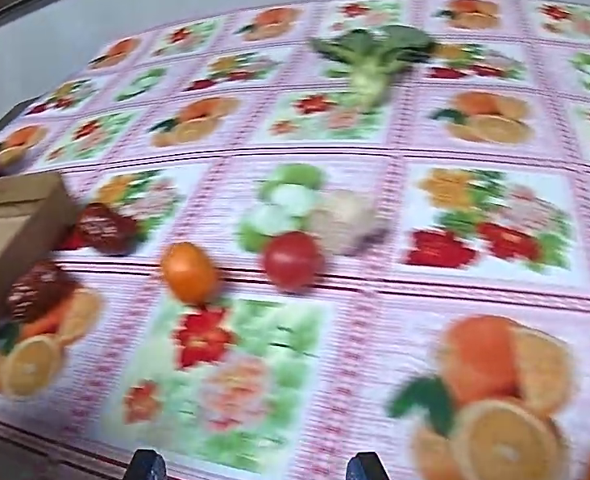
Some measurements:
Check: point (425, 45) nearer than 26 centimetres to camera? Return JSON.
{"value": false}
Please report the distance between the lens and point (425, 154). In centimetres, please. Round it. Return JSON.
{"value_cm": 33}
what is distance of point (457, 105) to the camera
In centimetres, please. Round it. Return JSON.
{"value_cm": 38}
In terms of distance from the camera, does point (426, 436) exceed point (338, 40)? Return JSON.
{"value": false}
